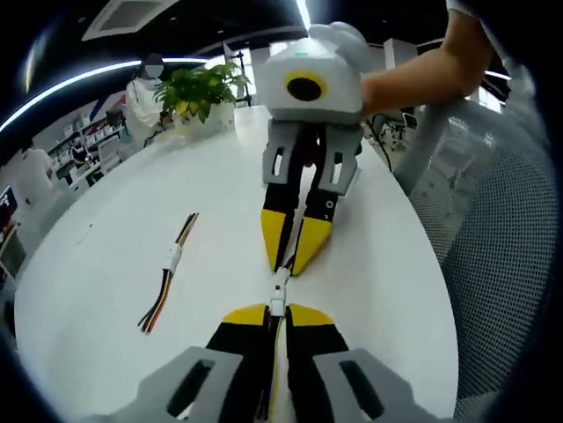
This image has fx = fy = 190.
<question>Of the point at (244, 137) and the point at (396, 148), which sits deeper in the scene?</question>
<answer>The farther one is the point at (396, 148).</answer>
<question>Range to the potted plant at (204, 92)?</question>
<answer>Somewhere near 0.519 meters.</answer>
<question>I want the one farther from the camera, the point at (188, 238) or the small white JST connector at (279, 295).</question>
<answer>The more distant is the point at (188, 238).</answer>
<question>How far is the point at (420, 335) from where the picture was taken?</question>
<answer>That's 0.085 meters.</answer>
<question>Looking at this photo, what's the depth of the point at (171, 180)?</question>
<answer>It's about 0.344 meters away.</answer>
<question>The point at (268, 96) closer than 0.3 meters to the lens? Reply YES or NO.</question>
<answer>YES</answer>
<question>Estimate the camera's range to the point at (264, 90).</question>
<answer>About 0.113 meters.</answer>
<question>Estimate the real-world distance between the small white JST connector at (279, 295) and the potted plant at (204, 92).</question>
<answer>Looks like 0.698 meters.</answer>
